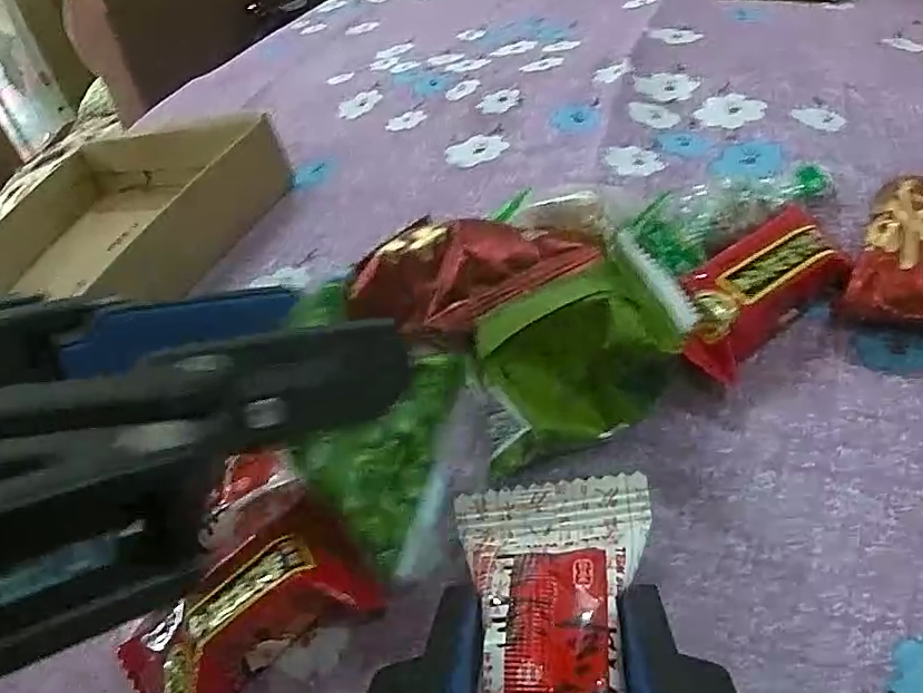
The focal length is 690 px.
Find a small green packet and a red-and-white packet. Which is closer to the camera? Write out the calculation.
Small green packet: at (576, 360), depth ≈ 14.8 cm
Red-and-white packet: at (551, 550), depth ≈ 12.5 cm
Comparison: 12.5 < 14.8
Answer: red-and-white packet
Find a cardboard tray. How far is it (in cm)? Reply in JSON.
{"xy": [130, 214], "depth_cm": 31.1}
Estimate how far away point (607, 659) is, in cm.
10.9
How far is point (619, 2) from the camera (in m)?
0.354
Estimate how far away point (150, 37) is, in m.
1.017
